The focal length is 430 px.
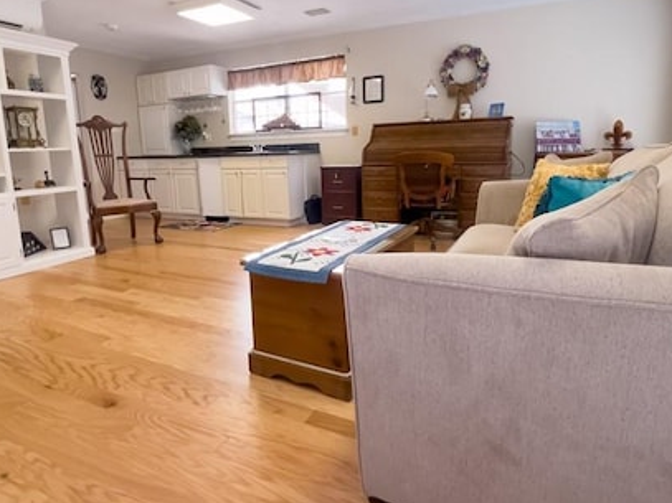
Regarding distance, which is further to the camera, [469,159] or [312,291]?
[469,159]

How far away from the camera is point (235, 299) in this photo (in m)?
2.49

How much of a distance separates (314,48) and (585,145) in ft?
9.95

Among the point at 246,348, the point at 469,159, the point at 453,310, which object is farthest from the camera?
the point at 469,159

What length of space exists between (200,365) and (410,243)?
107cm

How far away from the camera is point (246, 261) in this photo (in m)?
1.58

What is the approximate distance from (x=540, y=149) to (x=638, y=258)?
3.61 m

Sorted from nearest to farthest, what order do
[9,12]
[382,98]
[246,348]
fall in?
[246,348] → [9,12] → [382,98]

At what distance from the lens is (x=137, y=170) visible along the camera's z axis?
5.44 meters

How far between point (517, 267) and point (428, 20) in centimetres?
441

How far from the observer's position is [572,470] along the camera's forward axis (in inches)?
30.8

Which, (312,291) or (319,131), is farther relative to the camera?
(319,131)

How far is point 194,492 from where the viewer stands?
114cm

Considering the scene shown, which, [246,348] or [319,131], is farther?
[319,131]

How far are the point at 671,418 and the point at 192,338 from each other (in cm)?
176

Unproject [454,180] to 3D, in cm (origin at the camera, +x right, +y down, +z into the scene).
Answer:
(106, -66, 389)

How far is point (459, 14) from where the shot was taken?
4223mm

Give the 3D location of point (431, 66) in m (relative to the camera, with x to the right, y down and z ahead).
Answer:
(1.00, -1.97, 4.45)

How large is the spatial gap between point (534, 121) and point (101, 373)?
4.27 metres

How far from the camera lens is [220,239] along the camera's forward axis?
164 inches

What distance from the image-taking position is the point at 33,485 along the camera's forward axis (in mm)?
1143

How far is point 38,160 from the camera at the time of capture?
3383 mm

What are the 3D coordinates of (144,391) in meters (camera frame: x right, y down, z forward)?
(-0.71, 0.51, 1.57)
